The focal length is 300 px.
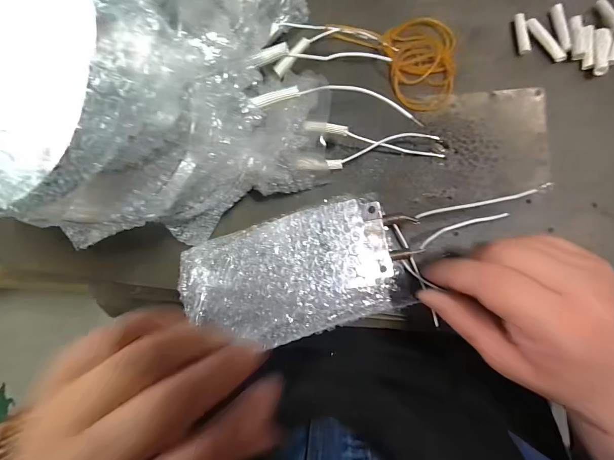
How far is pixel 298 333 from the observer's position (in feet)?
0.695

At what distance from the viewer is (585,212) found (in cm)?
23.4

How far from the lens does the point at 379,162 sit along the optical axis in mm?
257

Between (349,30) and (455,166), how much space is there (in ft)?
0.455

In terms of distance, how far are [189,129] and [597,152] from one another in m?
0.300

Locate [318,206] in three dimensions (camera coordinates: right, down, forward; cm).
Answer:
(0.9, -1.8, 23.0)

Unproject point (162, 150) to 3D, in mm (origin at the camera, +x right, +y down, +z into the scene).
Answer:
(-68, -37, 142)

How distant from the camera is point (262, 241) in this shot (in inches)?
8.98

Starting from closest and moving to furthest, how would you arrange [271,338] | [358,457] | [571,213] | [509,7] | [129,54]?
[129,54], [358,457], [271,338], [571,213], [509,7]

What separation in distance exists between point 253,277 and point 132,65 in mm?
151

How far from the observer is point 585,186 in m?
0.235

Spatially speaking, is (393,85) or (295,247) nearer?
(295,247)

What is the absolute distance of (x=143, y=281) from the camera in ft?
0.859

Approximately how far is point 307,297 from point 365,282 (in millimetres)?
43

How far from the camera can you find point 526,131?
0.244m

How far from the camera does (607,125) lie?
9.42 inches

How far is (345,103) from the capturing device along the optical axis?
0.842 ft

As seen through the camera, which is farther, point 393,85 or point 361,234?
point 393,85

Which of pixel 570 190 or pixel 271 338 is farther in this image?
pixel 570 190

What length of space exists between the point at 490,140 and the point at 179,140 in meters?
0.234

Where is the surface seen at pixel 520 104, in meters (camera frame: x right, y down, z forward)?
(0.175, -0.103, 0.247)

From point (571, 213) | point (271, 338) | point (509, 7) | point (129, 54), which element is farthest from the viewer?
point (509, 7)

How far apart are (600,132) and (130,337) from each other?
349mm
